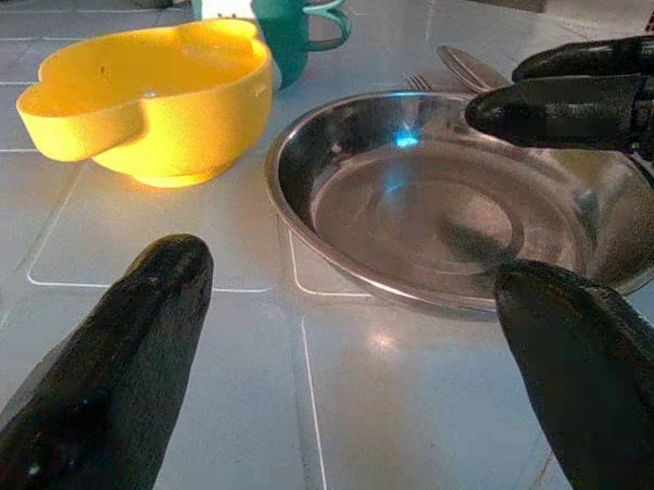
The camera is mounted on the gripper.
In this picture, how far from the camera is the point at x=92, y=173? (in m)
0.227 meters
Please report the distance between the lens and the point at x=405, y=173. (in m)
0.228 meters
What's the depth of the point at x=406, y=409 in this frame? (in m)
0.134 meters
how far apart the point at x=406, y=409 and the point at x=141, y=409
(in m)
0.089 meters
